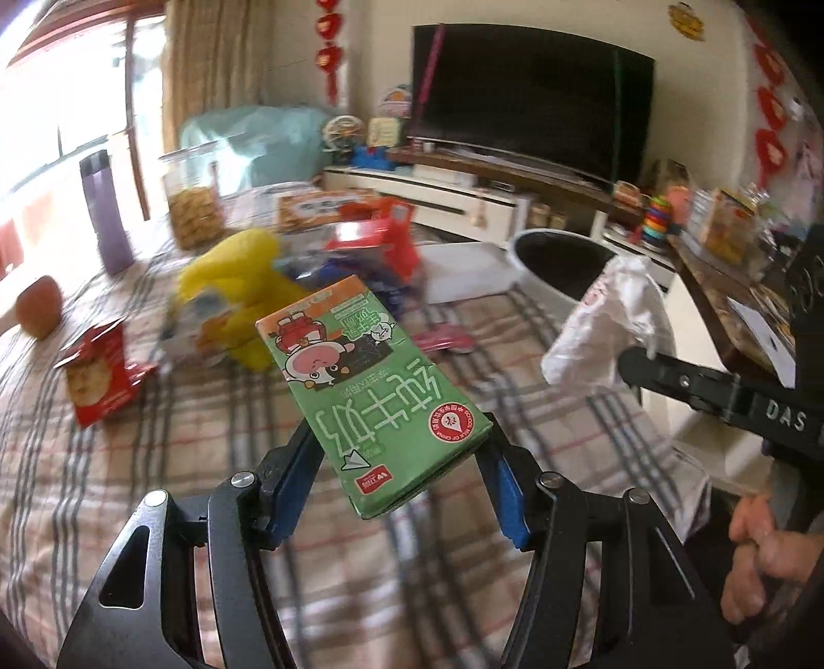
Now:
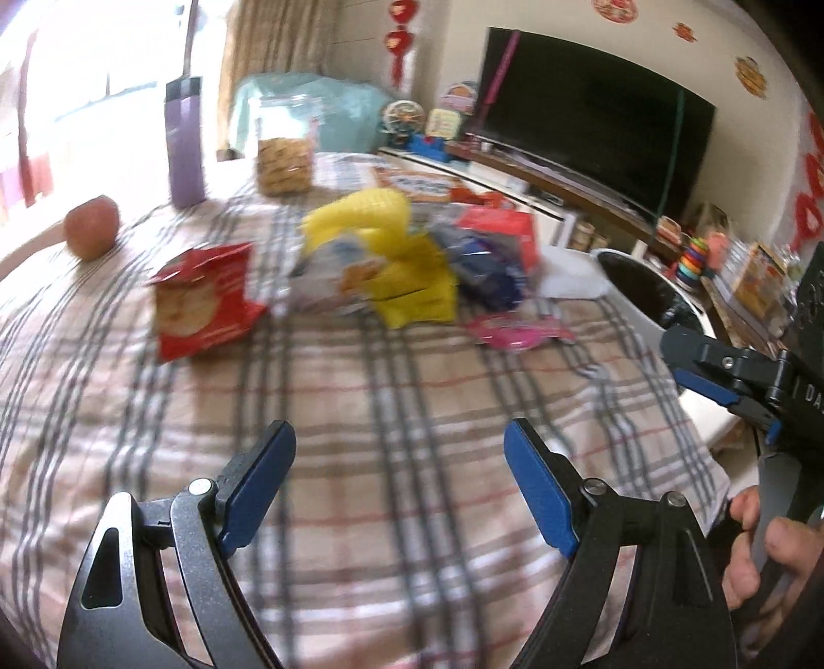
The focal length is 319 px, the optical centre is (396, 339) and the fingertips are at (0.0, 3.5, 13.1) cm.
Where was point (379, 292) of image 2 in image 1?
[231, 341]
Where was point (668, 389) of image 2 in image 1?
[603, 382]
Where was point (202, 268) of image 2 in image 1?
[93, 347]
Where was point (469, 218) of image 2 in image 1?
[336, 239]
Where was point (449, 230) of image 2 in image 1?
[308, 257]
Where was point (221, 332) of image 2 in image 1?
[115, 398]
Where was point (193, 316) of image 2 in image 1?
[95, 387]
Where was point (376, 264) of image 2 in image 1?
[230, 313]
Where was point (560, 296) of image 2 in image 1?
[458, 298]
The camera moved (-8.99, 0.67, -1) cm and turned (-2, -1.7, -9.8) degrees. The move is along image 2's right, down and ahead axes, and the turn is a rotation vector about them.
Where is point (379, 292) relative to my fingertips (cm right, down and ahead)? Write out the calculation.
Match in image 1: (231, 341)
Lens distortion: too large to triangulate
Depth ≈ 20.7 cm
Right of the camera = (x - centre x) · depth / focal length = (379 - 396) · 20.7 / 319 = -1.1 cm
Down from the camera = (y - centre y) · depth / focal length = (292 - 339) · 20.7 / 319 = -3.0 cm
From the fingertips = (right, down, depth) - fingertips = (-1.1, -3.0, 20.7) - (0.0, 3.5, 13.1) = (-1.1, -6.5, 7.6) cm
Would closing now pinch that exact spot? no
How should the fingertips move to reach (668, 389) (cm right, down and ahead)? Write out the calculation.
Match in image 1: (603, 382)
Lens distortion: too large to triangulate
Depth ≈ 20.3 cm
Right of the camera ≈ 24.1 cm
Down from the camera ≈ 4.5 cm
From the fingertips = (right, down, depth) - fingertips = (24.1, 4.5, 20.3) - (0.0, 3.5, 13.1) = (24.1, 1.0, 7.2) cm
Would closing now pinch that exact spot? no
